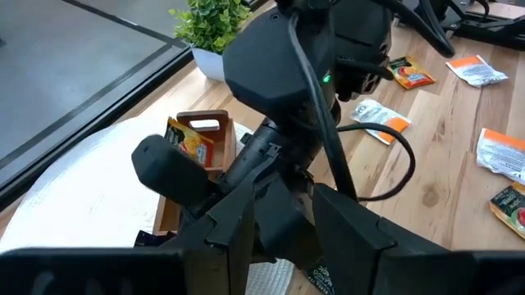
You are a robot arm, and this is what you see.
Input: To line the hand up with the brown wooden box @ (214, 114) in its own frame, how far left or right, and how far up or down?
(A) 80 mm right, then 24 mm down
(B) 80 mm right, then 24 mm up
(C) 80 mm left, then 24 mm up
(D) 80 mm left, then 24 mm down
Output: D
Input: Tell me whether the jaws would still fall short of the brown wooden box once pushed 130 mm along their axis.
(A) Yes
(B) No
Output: A
